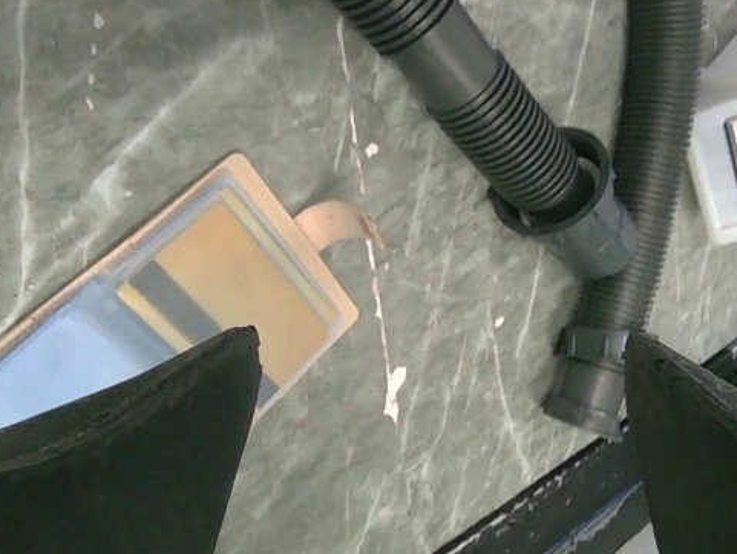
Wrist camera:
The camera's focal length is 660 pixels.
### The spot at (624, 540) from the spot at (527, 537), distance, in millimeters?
roughly 133 mm

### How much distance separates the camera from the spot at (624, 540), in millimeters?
Roughly 545 mm from the viewpoint.

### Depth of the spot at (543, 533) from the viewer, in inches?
18.9 in, roughly.

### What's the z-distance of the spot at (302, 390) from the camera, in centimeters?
33.7 cm or so.

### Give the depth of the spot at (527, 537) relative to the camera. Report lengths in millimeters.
I'd say 471 mm.

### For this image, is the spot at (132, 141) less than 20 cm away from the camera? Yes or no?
no

